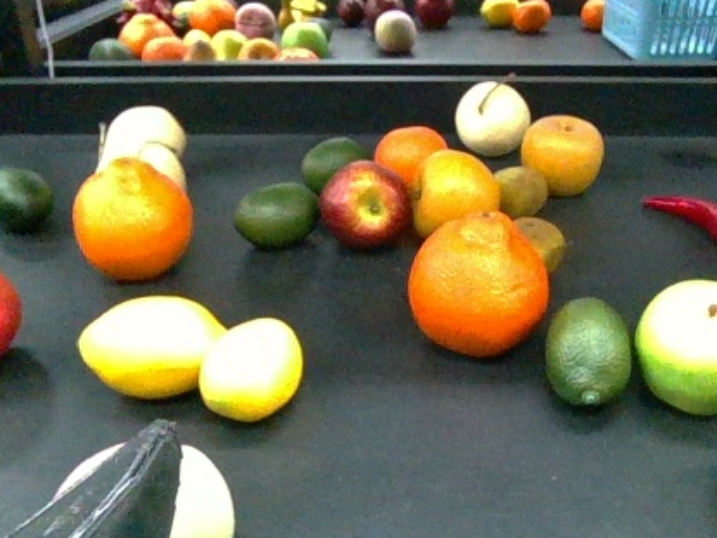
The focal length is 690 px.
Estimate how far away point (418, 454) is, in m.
0.428
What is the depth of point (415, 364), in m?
0.504
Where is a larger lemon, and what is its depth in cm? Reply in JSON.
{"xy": [152, 346], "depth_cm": 44.1}
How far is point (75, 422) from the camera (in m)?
0.446
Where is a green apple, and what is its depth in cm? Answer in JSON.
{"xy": [705, 346], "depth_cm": 42.6}
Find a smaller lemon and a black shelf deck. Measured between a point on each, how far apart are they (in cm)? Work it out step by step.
Smaller lemon: at (253, 369), depth ≈ 43.3 cm
Black shelf deck: at (417, 467), depth ≈ 41.8 cm
Difference in the image plane ≈ 11.8 cm
Depth difference = 43.3 - 41.8 = 1.5 cm
Total distance = sqrt(difference in the image plane^2 + depth difference^2) = sqrt(11.8^2 + 1.5^2) = 11.9 cm
